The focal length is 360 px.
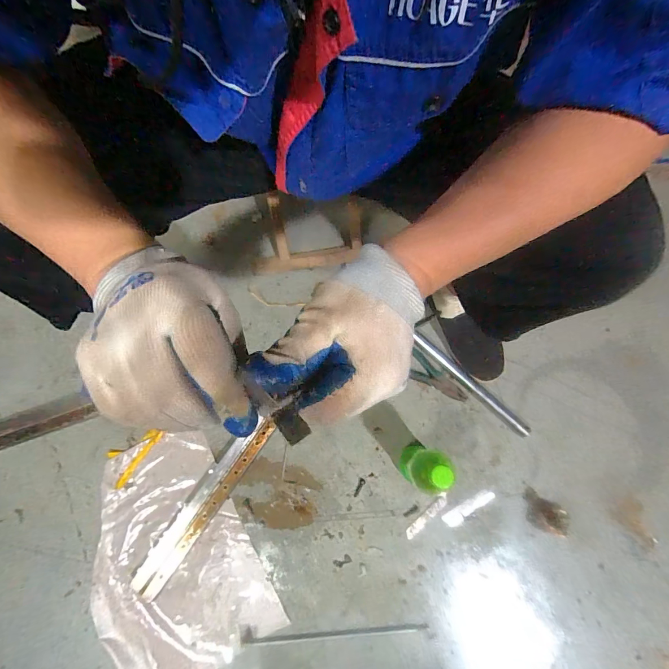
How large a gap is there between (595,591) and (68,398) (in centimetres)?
106.4

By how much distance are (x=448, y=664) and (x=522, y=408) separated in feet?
1.53

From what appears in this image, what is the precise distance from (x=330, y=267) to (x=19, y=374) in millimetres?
696

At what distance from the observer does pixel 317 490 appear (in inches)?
27.50

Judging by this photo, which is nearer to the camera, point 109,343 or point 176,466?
point 109,343

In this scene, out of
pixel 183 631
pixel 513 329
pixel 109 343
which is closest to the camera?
pixel 109 343

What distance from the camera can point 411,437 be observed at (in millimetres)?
710

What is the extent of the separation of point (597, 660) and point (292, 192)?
903 millimetres

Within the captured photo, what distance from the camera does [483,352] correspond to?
2.445 ft

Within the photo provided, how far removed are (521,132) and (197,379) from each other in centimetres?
27.1

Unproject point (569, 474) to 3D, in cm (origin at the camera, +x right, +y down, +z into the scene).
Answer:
(44.5, 26.4, 68.9)

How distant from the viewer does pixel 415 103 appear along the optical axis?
0.879 ft

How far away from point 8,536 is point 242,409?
81.8 cm

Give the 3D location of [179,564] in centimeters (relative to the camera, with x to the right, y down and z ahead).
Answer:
(-28.3, 42.0, 66.5)

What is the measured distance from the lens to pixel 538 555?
661 millimetres

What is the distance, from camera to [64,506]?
700 mm

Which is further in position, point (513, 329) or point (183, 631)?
point (183, 631)

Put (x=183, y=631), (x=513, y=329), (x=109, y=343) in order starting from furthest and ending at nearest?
(x=183, y=631) → (x=513, y=329) → (x=109, y=343)

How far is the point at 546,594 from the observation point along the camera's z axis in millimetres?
646

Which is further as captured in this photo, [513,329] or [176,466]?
[176,466]

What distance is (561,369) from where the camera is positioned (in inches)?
28.76

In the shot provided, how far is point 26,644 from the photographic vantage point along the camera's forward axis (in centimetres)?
64.8

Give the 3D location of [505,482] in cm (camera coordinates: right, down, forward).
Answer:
(32.6, 28.2, 69.5)
